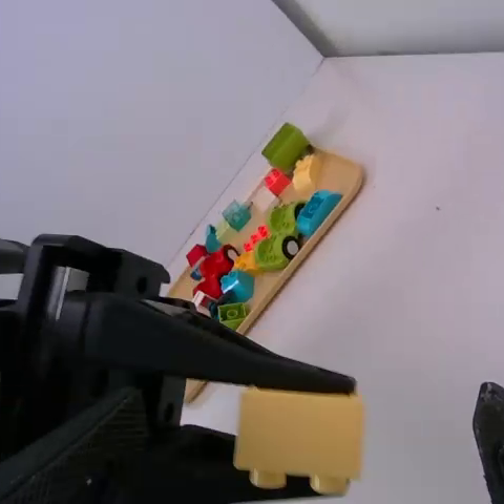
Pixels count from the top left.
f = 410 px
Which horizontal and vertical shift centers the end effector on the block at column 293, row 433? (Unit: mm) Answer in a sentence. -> Along its own axes, the gripper should go toward the block at column 293, row 433 by 4 millimeters left and 14 millimeters down.
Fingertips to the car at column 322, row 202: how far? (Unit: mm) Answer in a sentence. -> The car at column 322, row 202 lies roughly 399 millimeters from the fingertips.
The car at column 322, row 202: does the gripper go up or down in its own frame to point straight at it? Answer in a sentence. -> In the tool frame, the vertical direction toward the car at column 322, row 202 is down.
